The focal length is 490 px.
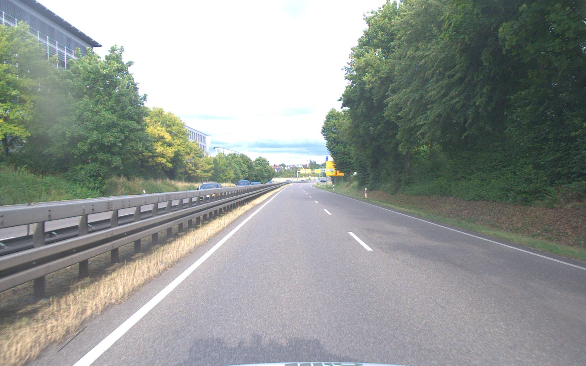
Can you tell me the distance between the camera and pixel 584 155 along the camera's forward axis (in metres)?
17.1

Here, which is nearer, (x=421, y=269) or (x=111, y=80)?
(x=421, y=269)

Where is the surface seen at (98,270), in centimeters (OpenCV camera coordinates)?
(-330, 143, 813)

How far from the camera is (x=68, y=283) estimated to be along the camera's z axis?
7.20 meters

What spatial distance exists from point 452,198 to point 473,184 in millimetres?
2433

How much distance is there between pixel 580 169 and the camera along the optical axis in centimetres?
1857

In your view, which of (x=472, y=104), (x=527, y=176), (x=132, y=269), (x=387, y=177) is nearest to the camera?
(x=132, y=269)

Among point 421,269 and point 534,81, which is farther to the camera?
point 534,81

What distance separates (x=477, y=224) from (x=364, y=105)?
25.5 metres

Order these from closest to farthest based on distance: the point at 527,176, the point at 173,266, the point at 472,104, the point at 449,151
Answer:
the point at 173,266 → the point at 527,176 → the point at 472,104 → the point at 449,151

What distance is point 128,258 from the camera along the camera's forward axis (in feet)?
31.4

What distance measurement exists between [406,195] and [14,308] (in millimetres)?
39055

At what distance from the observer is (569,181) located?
20.1 m

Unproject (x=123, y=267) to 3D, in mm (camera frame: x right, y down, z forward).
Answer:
(-2948, 1408, 8352)

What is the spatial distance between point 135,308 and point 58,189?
108ft

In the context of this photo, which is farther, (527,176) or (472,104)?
(472,104)

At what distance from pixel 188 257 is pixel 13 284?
16.9 ft

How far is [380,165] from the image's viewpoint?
5959cm

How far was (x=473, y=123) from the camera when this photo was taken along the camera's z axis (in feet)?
95.9

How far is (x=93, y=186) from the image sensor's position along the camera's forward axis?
39.4m

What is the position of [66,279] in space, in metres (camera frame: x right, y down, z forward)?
(-3.55, 1.45, 7.55)

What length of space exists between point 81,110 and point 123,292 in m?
35.5

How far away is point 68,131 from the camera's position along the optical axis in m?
36.8
